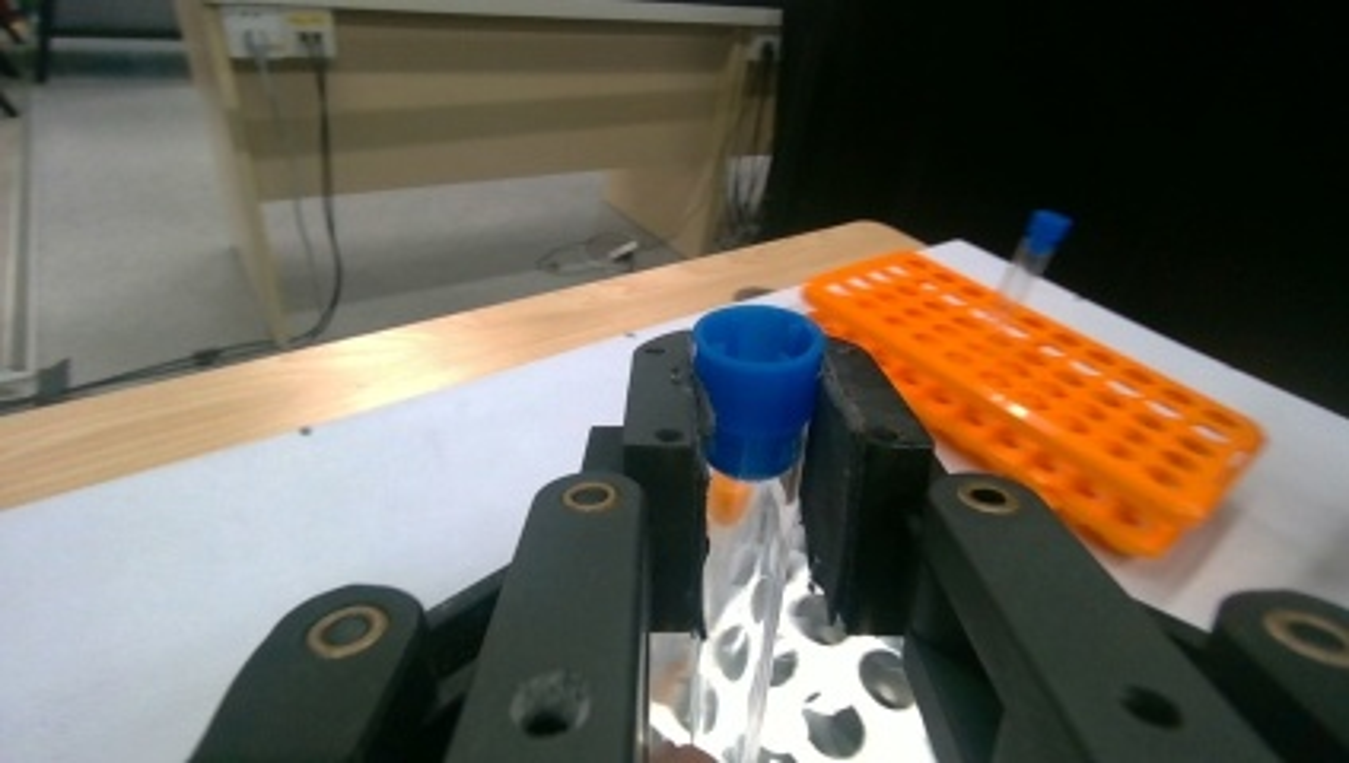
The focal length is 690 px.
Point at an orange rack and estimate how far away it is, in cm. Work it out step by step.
Location: (1131, 453)
Edge pixels: (810, 287), (1217, 503)
Apparent size = sqrt((1217 - 810)**2 + (503 - 287)**2) = 461 px
Physical size ~ 23.6 cm
Distance = focal length * physical size / apparent size = 690 * 23.6 / 461 = 35.3 cm
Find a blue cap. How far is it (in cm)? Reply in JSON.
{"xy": [755, 341], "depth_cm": 11.5}
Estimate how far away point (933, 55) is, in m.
1.27
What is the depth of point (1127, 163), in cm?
104.0
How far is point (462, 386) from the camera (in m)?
0.39
